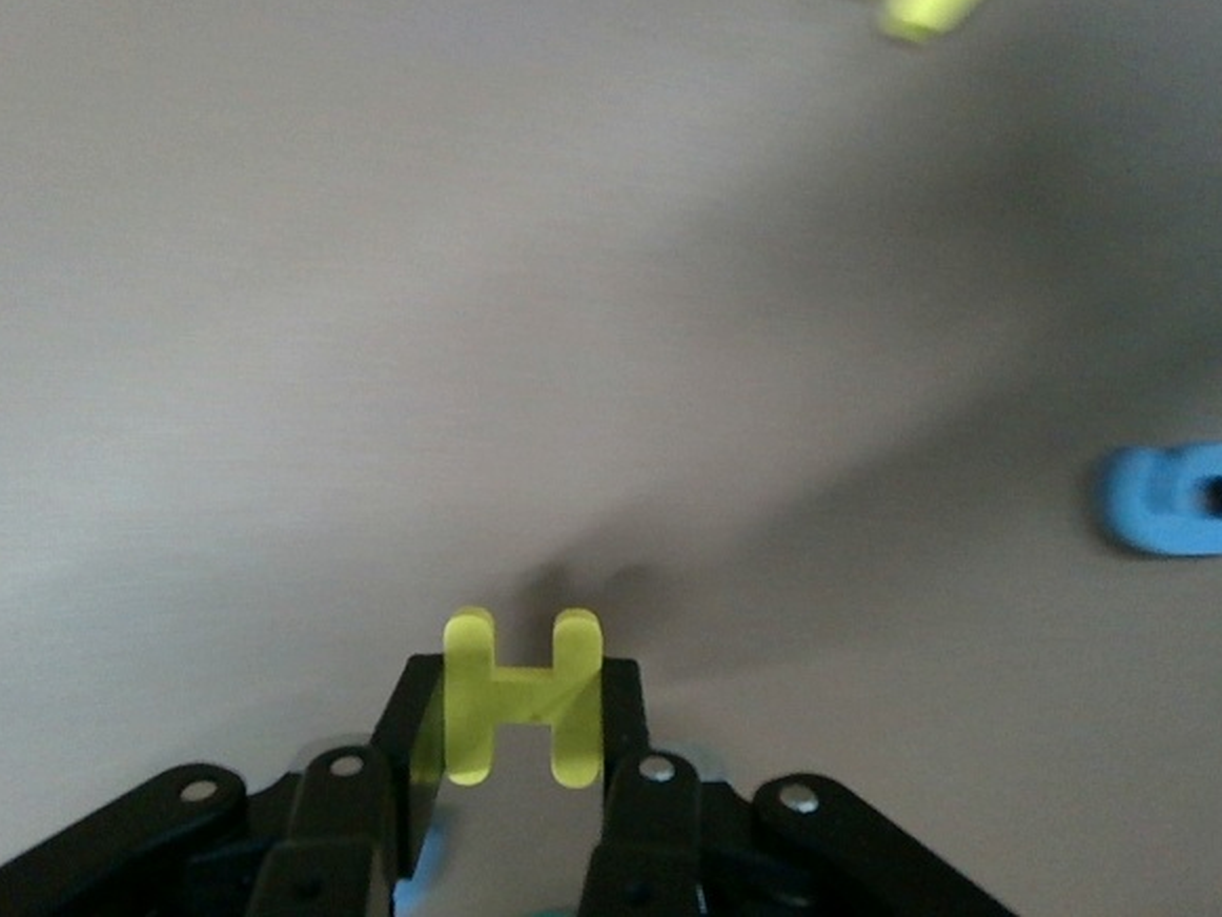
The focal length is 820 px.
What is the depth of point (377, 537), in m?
0.182
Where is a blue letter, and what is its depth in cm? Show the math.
Pixel: (1172, 497)
Endpoints: (1167, 449), (1167, 556)
Apparent size = 556 - 449 = 107 px
Actual size: about 2.3 cm
Distance from the camera = focal length * actual size / apparent size = 820 * 2.3 / 107 = 17.6 cm
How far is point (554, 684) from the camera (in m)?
0.149
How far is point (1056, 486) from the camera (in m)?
0.179
